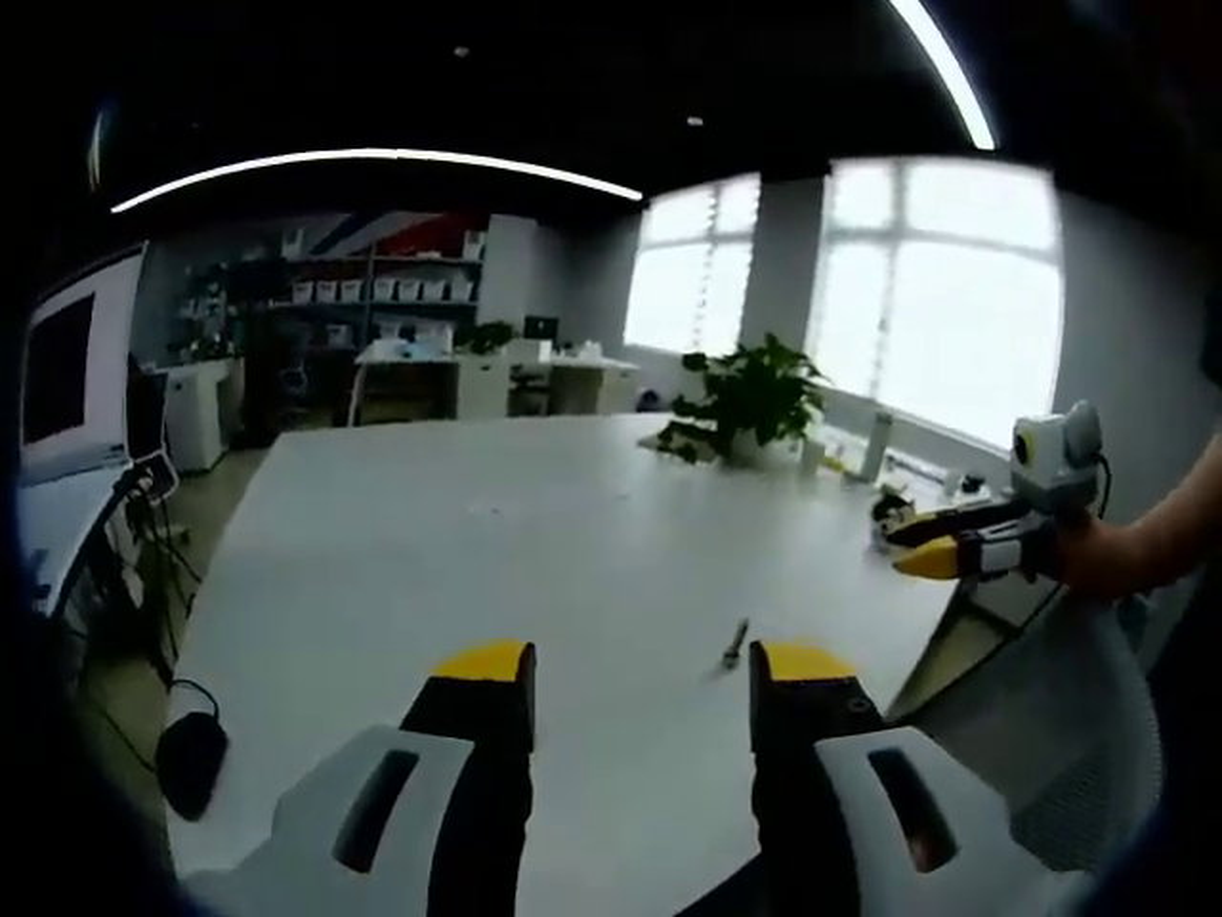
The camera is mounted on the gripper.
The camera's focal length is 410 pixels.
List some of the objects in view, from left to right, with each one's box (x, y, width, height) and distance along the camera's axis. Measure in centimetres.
1. white desk: [168, 415, 785, 502], 42.6 cm
2. white desk: [348, 344, 290, 82], 343.7 cm
3. white cabinet: [454, 355, 56, 65], 282.9 cm
4. green potted plant: [456, 321, 60, 34], 315.2 cm
5. white cabinet: [596, 369, 42, 46], 326.4 cm
6. green potted plant: [659, 334, 168, 130], 101.4 cm

